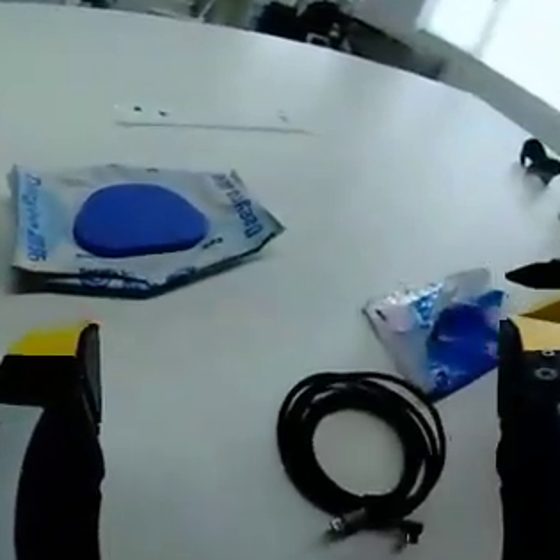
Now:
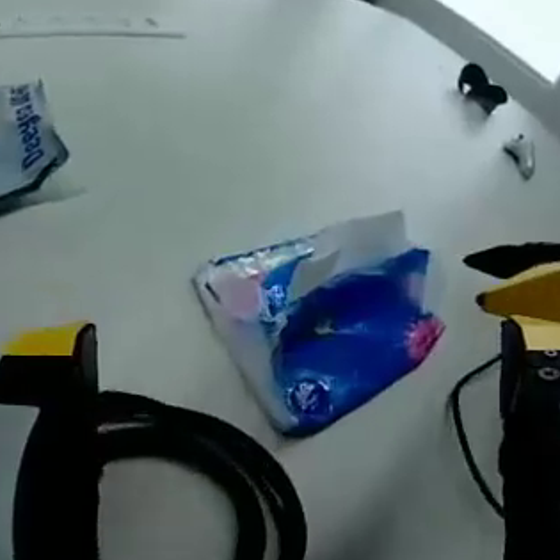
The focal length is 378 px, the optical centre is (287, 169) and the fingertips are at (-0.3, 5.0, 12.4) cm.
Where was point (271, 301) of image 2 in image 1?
[423, 314]
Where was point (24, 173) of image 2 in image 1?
[248, 240]
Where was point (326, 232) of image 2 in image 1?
[447, 278]
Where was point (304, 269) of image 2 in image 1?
[438, 297]
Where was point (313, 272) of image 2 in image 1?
[443, 299]
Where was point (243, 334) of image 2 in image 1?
[401, 340]
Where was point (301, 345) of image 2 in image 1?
[432, 347]
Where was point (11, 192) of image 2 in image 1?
[243, 253]
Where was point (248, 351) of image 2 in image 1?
[404, 350]
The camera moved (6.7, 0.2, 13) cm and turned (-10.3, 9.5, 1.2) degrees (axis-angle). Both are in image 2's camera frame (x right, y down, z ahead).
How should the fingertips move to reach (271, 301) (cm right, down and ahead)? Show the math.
In image 1: (423, 314)
Lens distortion: too large to triangulate
Estimated depth: about 16.0 cm
Right of the camera: about -0.7 cm
Down from the camera: about 5.8 cm
Offset = (right, down, depth) - fingertips = (-0.7, 5.8, 16.0) - (-0.3, 5.0, 12.4) = (-0.4, 0.8, 3.6) cm
Would closing now pinch that exact spot? no
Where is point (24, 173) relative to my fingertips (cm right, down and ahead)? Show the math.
In image 1: (248, 240)
Lens distortion: too large to triangulate
Estimated depth: about 17.6 cm
Right of the camera: about -14.9 cm
Down from the camera: about 0.2 cm
Offset = (right, down, depth) - fingertips = (-14.9, 0.2, 17.6) - (-0.3, 5.0, 12.4) = (-14.6, -4.8, 5.2) cm
Would closing now pinch that exact spot? no
